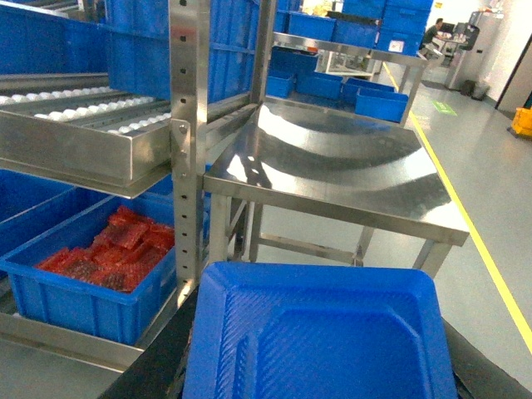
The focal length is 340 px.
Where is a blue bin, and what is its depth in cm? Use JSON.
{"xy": [291, 332], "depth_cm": 6.4}
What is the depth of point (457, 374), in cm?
6.3
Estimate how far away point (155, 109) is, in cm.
99.1
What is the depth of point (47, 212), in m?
1.07
